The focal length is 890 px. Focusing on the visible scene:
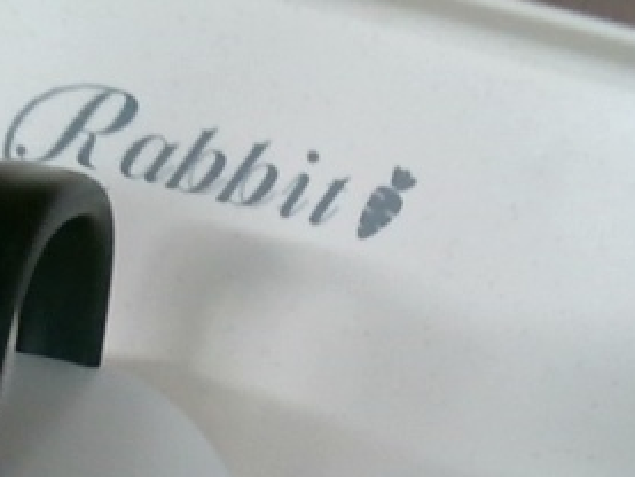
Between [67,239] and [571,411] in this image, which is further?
[571,411]

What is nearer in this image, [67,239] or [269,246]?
[67,239]

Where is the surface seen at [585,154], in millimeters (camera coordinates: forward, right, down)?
(190, 56, -17)

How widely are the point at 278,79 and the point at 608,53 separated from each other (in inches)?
2.68

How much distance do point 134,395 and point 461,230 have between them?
3.10 inches

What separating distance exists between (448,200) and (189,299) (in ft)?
0.193

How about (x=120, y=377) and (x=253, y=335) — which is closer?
(x=120, y=377)

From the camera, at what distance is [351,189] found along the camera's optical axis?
18.9 cm

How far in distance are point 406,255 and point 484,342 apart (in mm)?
25

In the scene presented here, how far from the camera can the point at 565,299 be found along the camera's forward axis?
0.628 ft

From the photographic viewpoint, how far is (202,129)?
0.616 feet

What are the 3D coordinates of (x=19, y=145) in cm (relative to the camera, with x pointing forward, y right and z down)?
(18.9, -6.4, -2.0)

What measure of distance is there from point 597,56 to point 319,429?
9.8 centimetres

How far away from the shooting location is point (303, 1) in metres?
0.186

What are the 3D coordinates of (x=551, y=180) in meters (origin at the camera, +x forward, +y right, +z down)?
(0.190, 0.049, -0.012)

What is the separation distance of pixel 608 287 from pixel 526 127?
0.039 meters

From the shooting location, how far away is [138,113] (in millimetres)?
188

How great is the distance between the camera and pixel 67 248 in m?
0.141

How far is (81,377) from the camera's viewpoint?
14.6 centimetres

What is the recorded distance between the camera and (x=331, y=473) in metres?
0.193

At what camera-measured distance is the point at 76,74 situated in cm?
18.7
